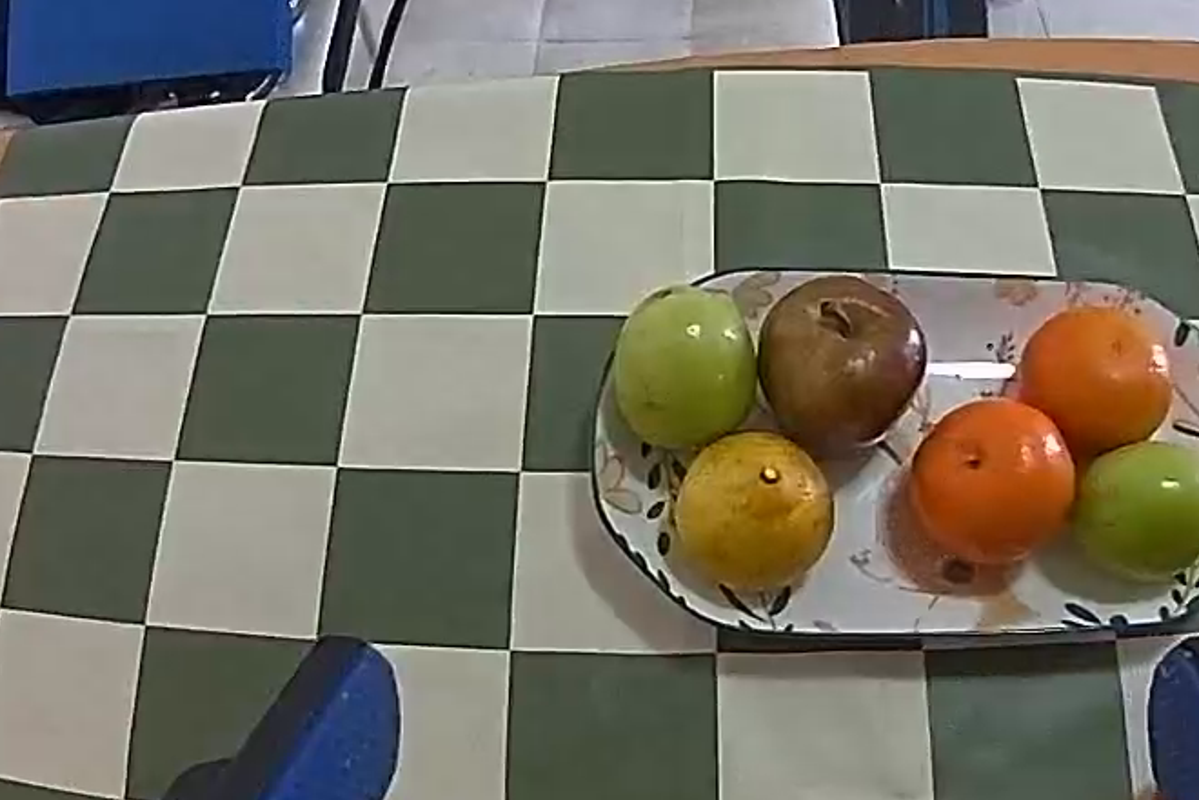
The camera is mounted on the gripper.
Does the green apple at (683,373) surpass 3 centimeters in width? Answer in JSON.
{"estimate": true}
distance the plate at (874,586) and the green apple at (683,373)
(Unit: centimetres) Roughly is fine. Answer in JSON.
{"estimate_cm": 11}
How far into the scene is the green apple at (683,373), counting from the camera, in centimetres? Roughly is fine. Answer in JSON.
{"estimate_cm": 41}
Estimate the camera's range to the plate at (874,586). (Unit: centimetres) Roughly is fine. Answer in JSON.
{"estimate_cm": 42}
